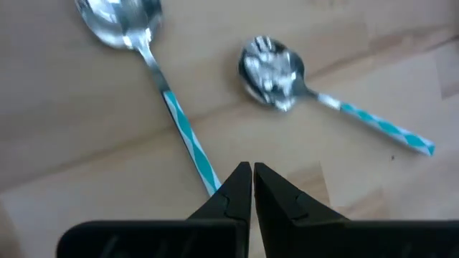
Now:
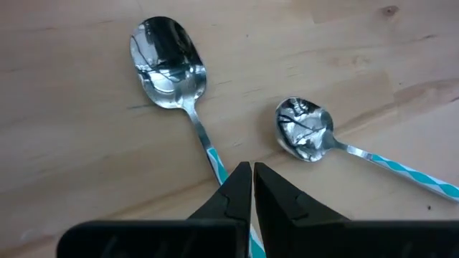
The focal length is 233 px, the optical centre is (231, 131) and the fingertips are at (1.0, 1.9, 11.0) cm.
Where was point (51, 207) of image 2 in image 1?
out of view
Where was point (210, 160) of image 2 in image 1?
[169, 107]
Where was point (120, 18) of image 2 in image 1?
out of view
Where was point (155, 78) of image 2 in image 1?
[96, 4]
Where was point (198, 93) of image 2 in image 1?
[150, 27]
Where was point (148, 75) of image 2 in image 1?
[87, 1]
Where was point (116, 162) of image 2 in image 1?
[59, 107]
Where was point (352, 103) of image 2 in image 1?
[326, 49]
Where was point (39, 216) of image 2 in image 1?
out of view
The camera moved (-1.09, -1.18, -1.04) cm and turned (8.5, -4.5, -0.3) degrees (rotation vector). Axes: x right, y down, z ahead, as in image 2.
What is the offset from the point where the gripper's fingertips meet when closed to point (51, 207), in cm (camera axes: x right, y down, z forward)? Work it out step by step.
Match in image 1: out of view, so can't triangulate
Depth ≈ 11.8 cm
Right of the camera ≈ -9.3 cm
Down from the camera ≈ 3.9 cm
Offset = (right, down, depth) − fingertips = (-9.3, 3.9, 11.8) − (1.0, 1.9, 11.0) = (-10.3, 2.0, 0.8) cm
Would closing now pinch that exact spot? no
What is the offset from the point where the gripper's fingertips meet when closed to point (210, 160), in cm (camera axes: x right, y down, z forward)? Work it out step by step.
Match in image 1: (169, 107)
Lens distortion: small
With the camera's turn undone = (169, 107) rotated by (-8.5, 4.5, 0.3) degrees = (189, 142)
Parallax in x = 189 − 210 = -21 px
Pixels from centre = 189 − 231 = -42 px
Depth = (focal length × move right − pixels from centre × move ahead) / parallax = (233 × (-1.09) − (-42) × (-1.04)) / (-21) = (-253.97 − 43.68) / (-21) = -297.65 / (-21) = 14.2 cm
Right of the camera = (x − centre x) × depth / focal length = (210 − 231) × 14.2 / 233 = -1.3 cm
Down from the camera = (y − centre y) × depth / focal length = (160 − 131) × 14.2 / 233 = 1.8 cm
Offset = (right, down, depth) − fingertips = (-1.3, 1.8, 14.2) − (1.0, 1.9, 11.0) = (-2.3, -0.1, 3.2) cm
Would closing now pinch that exact spot? no
